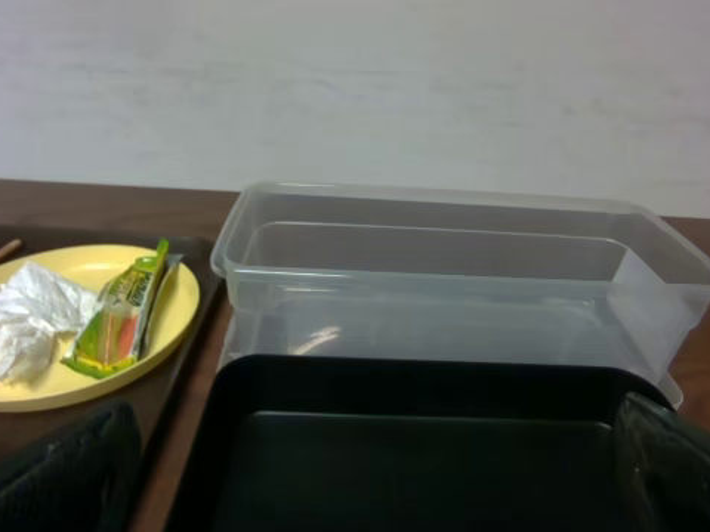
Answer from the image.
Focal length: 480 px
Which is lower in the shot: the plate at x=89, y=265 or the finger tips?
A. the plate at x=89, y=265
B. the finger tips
B
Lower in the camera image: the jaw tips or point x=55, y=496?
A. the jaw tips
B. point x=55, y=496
B
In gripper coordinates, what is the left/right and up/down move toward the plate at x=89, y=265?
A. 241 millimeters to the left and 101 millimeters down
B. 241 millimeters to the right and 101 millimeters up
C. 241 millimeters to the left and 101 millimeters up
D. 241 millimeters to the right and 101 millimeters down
A
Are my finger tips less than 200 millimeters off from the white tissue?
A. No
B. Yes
A
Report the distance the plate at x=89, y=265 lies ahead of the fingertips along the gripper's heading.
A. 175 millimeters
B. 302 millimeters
B
